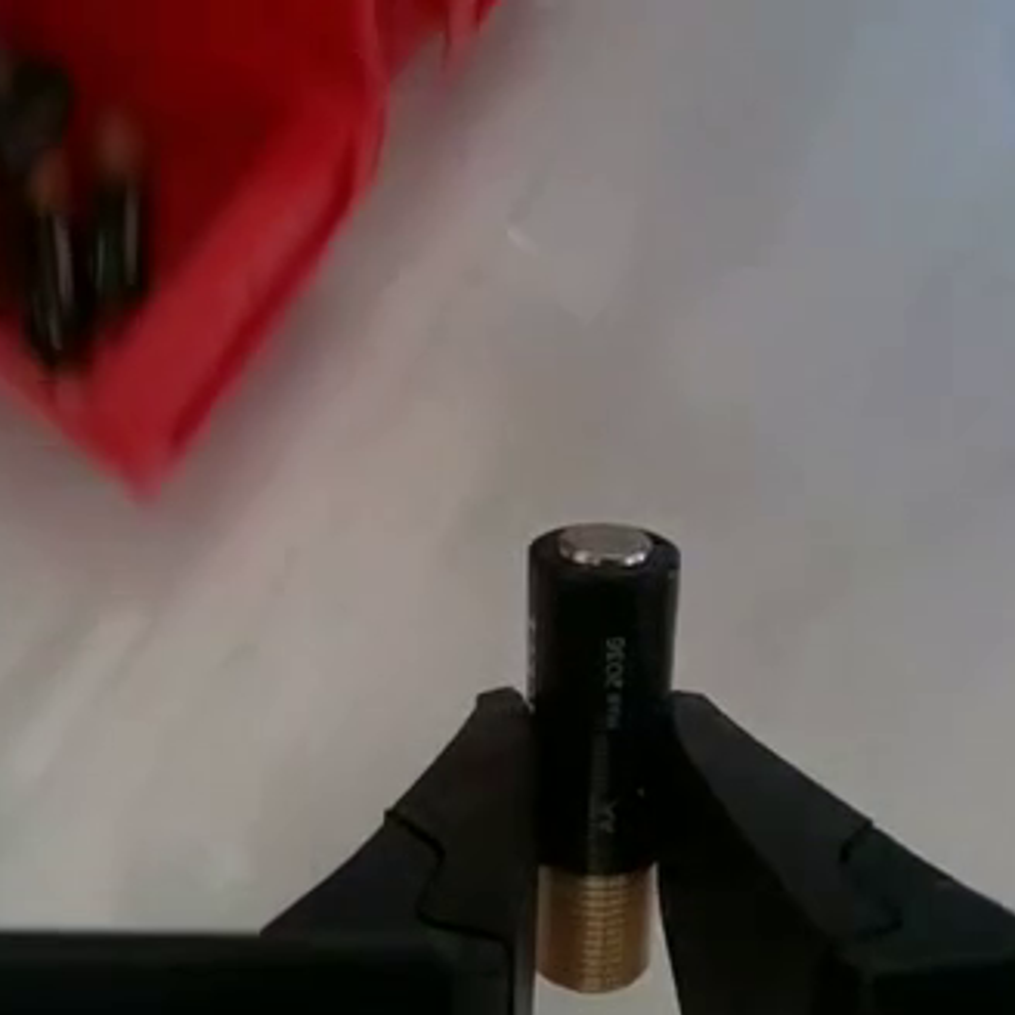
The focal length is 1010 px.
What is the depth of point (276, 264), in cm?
20.9
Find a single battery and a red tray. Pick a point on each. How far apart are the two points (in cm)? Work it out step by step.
Single battery: pixel (598, 744), depth ≈ 9.4 cm
Red tray: pixel (211, 310), depth ≈ 19.3 cm
Difference in the image plane ≈ 9.0 cm
Depth difference = 19.3 − 9.4 = 9.9 cm
Total distance = √(difference in the image plane² + depth difference²) = √(9.0² + 9.9²) = 13.4 cm
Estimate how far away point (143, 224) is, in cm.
23.9
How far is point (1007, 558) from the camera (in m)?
0.263
